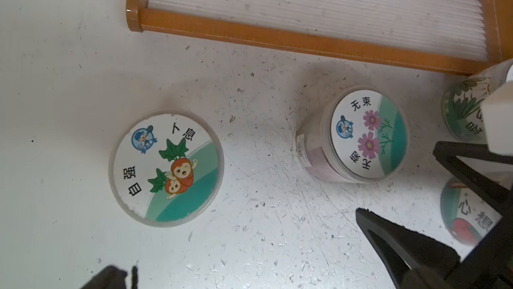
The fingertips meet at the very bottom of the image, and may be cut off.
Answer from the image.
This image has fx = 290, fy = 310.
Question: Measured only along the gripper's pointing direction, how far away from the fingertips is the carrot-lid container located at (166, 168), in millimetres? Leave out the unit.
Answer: 116

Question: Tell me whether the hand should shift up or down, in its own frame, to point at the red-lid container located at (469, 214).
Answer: down

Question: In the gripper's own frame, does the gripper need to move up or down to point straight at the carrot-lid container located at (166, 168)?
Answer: down

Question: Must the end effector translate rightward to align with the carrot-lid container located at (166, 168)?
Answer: No.

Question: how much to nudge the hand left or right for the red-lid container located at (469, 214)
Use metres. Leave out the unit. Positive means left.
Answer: -0.22

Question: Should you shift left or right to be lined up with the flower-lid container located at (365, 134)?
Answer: right

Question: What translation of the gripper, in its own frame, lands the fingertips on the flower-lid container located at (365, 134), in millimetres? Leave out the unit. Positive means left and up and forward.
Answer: [-87, -41, 162]

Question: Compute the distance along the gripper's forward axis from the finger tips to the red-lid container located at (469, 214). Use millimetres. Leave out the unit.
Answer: 179

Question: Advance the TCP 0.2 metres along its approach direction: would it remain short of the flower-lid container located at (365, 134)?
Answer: No.

